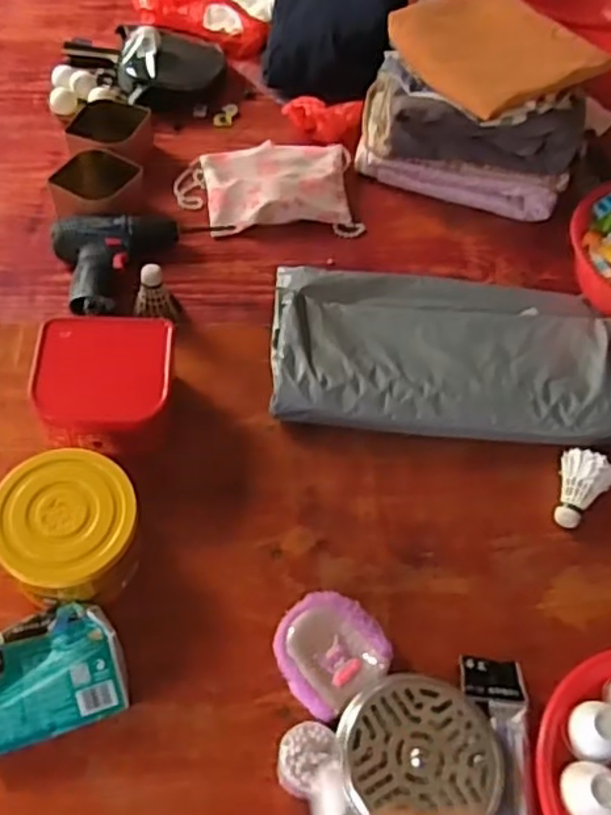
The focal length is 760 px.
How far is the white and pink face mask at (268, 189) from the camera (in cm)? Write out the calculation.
Opposite edges: (173, 189), (346, 189)
Actual size ~ 24.9 cm
Size in pixels = 346 - 173 = 173 px
Depth = focal length * actual size / size in pixels = 760 * 24.9 / 173 = 109.4 cm
